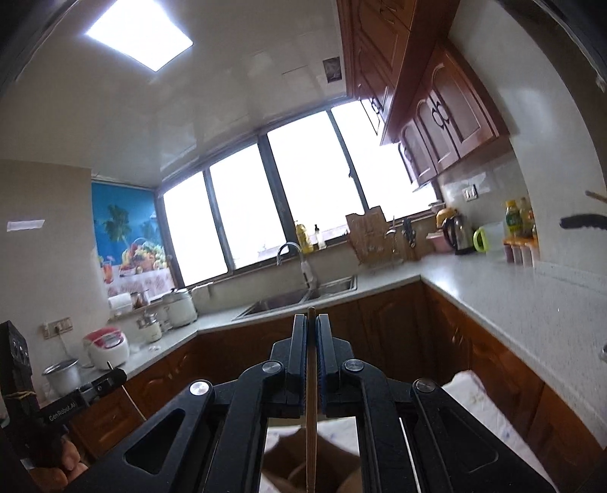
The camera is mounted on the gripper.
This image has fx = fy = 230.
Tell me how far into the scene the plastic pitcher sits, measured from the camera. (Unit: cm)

Approximately 79.5 cm.

